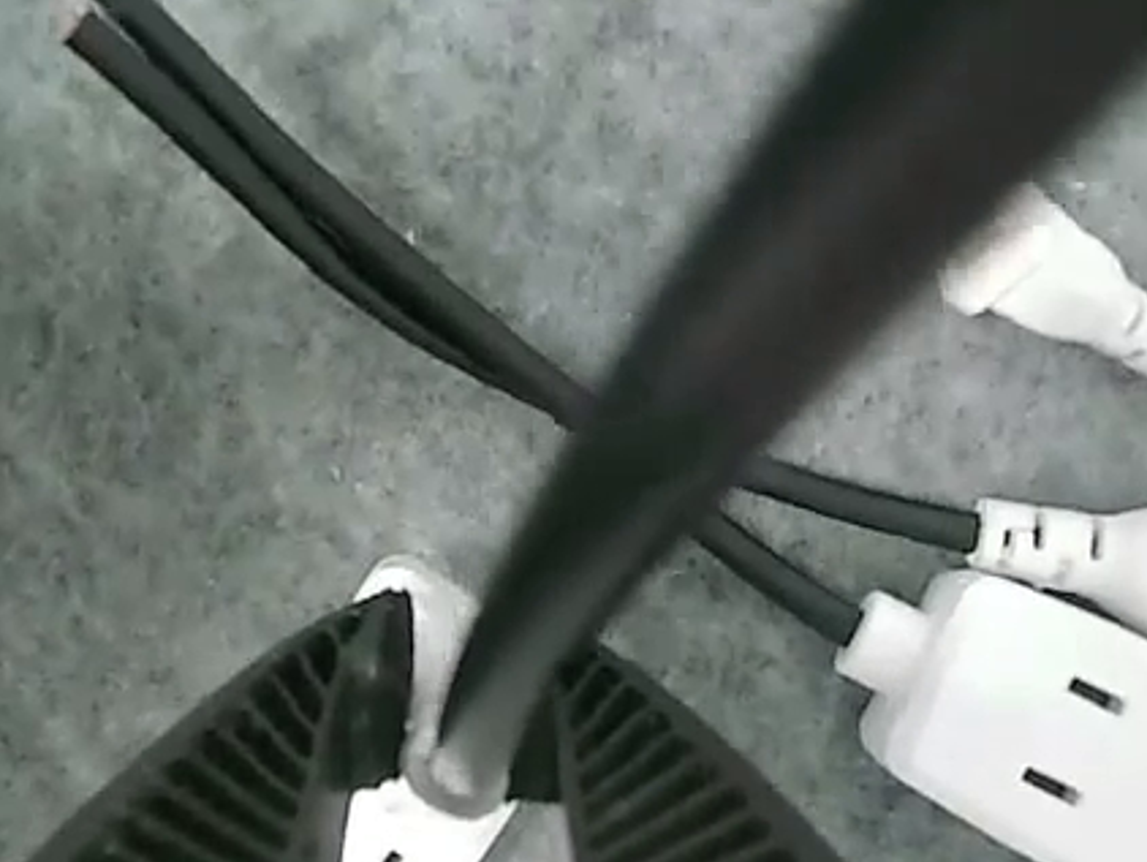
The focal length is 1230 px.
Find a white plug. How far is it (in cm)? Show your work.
Position in the image: (1099, 754)
Endpoints: (1025, 854), (1135, 635)
Span in pixels = √((1135 − 1025)² + (854 − 635)²) = 245 px
Actual span ≈ 2.9 cm
Depth = focal length × actual span / span in pixels = 1230 × 2.9 / 245 = 14.6 cm
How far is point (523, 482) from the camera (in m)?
0.161
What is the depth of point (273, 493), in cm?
16.0
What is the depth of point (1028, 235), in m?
0.149
